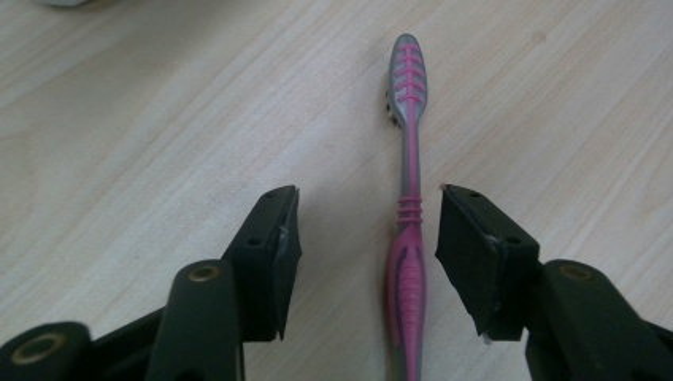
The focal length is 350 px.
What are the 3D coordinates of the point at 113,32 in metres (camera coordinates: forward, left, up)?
(0.124, 0.081, 0.057)

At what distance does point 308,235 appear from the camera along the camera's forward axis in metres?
0.124

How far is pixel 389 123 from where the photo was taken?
0.132 metres

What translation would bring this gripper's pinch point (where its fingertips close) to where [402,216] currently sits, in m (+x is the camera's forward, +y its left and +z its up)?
(0.007, -0.013, -0.002)

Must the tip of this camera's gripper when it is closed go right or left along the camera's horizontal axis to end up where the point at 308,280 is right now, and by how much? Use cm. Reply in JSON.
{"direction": "left", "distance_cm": 2.0}

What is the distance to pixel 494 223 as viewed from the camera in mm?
77

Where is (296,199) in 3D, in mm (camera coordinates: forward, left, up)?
(96, 11, -2)

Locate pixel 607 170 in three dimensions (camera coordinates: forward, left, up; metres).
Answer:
(0.140, -0.111, 0.008)

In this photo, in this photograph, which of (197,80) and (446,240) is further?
(197,80)

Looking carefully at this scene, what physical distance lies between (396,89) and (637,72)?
11.3cm

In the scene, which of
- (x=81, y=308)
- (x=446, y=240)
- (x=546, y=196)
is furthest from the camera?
(x=546, y=196)

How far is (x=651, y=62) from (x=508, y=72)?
6.6cm

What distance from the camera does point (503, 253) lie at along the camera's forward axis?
6.9cm

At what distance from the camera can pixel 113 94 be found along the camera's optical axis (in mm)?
122

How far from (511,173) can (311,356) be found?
0.102 m

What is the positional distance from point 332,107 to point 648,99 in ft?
0.442

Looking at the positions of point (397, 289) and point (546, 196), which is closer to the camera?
point (397, 289)

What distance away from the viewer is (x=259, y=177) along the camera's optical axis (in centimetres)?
12.5

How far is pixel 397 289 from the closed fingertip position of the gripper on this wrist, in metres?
0.028

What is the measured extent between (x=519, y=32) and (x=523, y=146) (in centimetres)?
4.9

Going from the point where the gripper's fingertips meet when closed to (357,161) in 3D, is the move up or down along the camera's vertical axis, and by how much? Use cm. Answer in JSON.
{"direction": "up", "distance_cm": 1.9}

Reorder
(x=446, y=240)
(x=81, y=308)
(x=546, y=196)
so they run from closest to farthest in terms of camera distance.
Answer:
(x=446, y=240) < (x=81, y=308) < (x=546, y=196)

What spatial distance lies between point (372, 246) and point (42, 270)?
11.2 centimetres

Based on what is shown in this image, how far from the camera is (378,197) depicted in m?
0.129

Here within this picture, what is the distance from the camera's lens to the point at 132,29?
0.125m

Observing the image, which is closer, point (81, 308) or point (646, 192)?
point (81, 308)

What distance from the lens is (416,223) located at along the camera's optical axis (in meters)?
0.114
